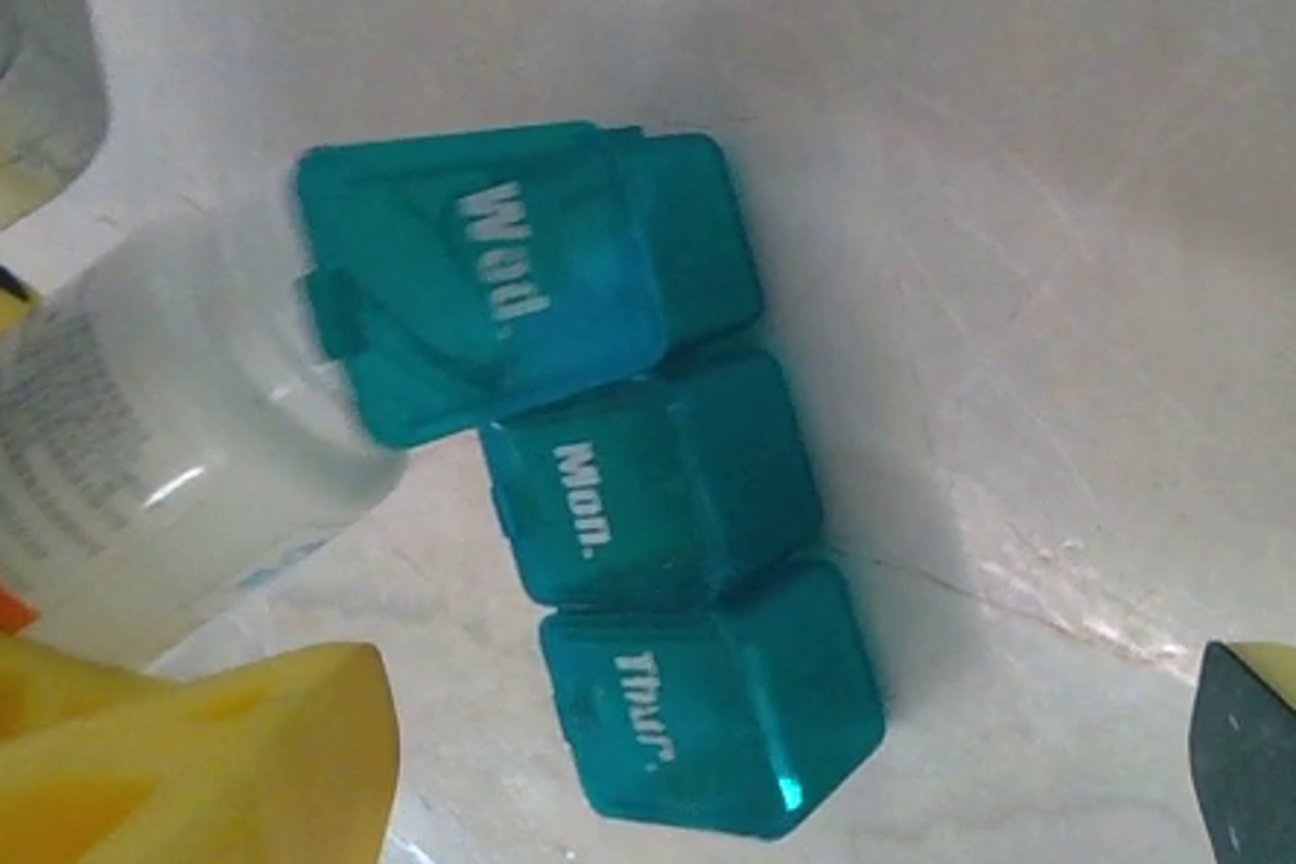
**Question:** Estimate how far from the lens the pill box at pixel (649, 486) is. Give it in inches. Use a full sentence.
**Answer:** Relative to the camera, the pill box at pixel (649, 486) sits at a depth of 5.4 in.

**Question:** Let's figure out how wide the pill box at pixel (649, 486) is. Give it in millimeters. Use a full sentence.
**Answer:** The real width of the pill box at pixel (649, 486) is roughly 28 mm.

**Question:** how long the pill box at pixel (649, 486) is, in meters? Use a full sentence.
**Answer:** Measured along its longest side, the pill box at pixel (649, 486) is about 0.040 m.

